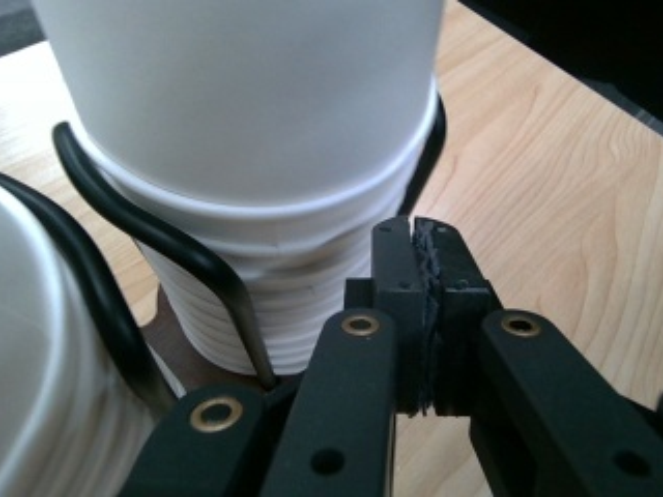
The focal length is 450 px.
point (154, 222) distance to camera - 4.0 inches
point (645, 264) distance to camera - 10.5 inches
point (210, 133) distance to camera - 3.4 inches
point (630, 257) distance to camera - 10.6 inches
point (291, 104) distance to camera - 3.2 inches
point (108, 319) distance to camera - 3.7 inches
